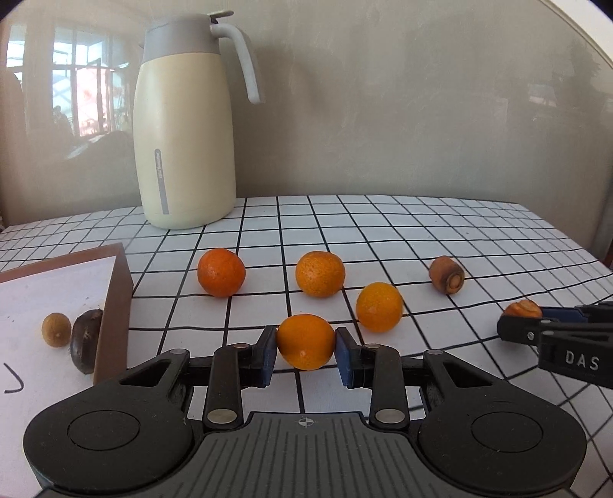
Pixel 519,234 and pixel 441,267: which one is nearer to the camera? Answer in a sentence.
=> Pixel 441,267 is in front.
Check whether the distance from the camera to pixel 194,257 is below 10 cm. (Y/N)
=> N.
What depth does the camera see pixel 362,354 at? Tell me briefly.
=> 10.7 cm.
Which is the more faraway one, pixel 424,154 or pixel 310,312? Answer in a sentence.
=> Pixel 424,154 is deeper.
Looking at this photo, what's the depth of pixel 225,94? Answer in a sentence.
=> The depth is 30.1 cm.
